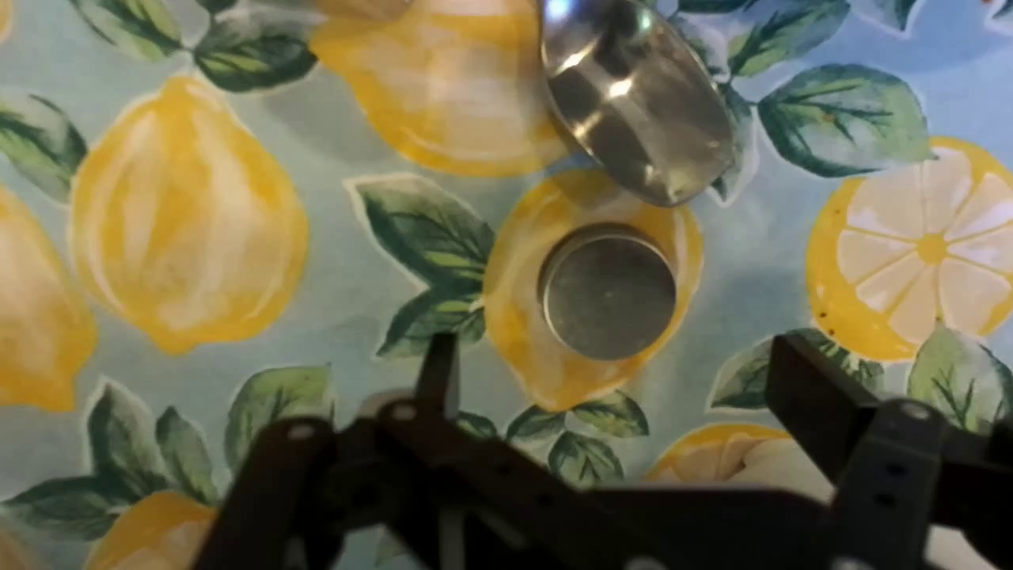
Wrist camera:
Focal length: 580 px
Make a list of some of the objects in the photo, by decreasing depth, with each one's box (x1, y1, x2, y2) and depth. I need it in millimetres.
round metal lid: [539, 223, 677, 360]; 178 mm
silver metal spoon: [541, 0, 734, 207]; 148 mm

